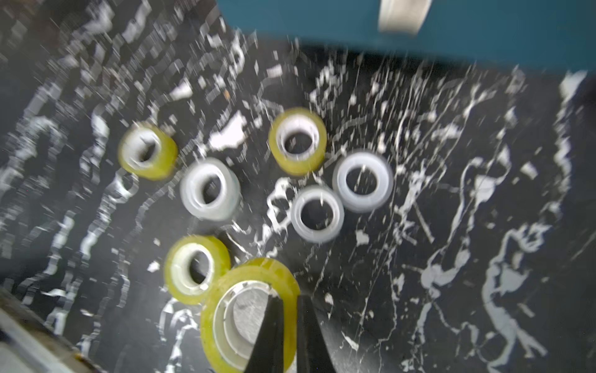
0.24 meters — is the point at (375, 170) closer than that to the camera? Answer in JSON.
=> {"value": true}
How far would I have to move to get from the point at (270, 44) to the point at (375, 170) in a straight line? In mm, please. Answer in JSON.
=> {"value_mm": 162}
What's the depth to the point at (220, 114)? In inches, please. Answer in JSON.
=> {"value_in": 8.2}
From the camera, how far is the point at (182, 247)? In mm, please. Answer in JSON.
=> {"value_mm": 168}
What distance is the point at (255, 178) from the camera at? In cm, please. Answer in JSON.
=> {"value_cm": 19.0}
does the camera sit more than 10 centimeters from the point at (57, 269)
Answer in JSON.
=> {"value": true}
